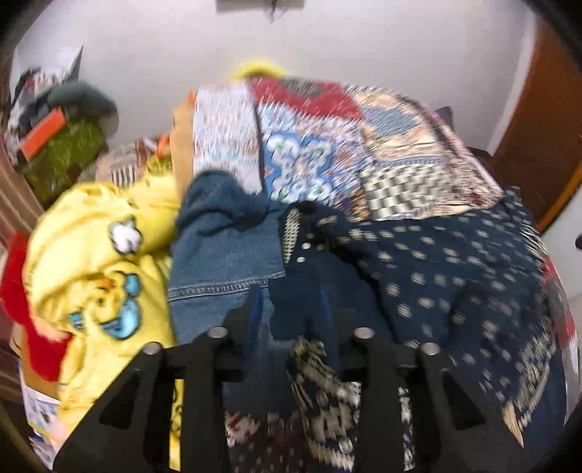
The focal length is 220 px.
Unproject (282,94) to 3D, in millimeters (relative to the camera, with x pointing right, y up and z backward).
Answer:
(-19, 277, -378)

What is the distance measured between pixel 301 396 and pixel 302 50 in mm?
1277

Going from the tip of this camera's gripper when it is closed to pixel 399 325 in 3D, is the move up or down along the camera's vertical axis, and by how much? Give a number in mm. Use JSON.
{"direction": "down", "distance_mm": 49}

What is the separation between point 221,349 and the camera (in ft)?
0.233

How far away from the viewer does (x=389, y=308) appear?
0.618 ft

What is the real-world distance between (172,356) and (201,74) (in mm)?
1251

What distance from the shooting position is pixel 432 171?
0.322m

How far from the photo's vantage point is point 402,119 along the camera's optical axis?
1.331 ft

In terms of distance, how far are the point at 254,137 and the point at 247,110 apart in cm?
6.3

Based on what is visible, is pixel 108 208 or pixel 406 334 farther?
pixel 108 208

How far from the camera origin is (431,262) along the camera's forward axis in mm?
206

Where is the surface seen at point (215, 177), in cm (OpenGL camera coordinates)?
(-9.4, 7.0, -25.8)

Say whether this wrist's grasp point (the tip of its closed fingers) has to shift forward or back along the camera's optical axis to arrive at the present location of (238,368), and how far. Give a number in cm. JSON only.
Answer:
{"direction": "back", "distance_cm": 6.7}

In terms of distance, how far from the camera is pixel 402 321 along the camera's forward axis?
7.07 inches

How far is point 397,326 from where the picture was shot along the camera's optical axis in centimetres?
17.8

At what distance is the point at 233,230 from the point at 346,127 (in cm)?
30.2

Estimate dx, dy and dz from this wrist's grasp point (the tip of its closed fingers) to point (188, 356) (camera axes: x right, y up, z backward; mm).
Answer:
(-35, -8, 67)

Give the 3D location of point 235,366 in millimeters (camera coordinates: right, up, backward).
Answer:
(-19, -45, -64)

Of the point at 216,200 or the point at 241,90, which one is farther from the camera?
the point at 241,90

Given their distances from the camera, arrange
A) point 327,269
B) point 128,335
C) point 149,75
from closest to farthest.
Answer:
point 128,335
point 327,269
point 149,75

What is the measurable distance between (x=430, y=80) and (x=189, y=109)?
1473mm

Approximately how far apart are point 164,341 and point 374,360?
0.191 meters

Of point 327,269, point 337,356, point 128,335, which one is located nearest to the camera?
point 337,356

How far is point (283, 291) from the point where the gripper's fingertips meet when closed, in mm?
98

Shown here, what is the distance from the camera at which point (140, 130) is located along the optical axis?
101.2 centimetres

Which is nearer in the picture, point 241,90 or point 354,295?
point 354,295

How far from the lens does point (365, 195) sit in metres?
0.314
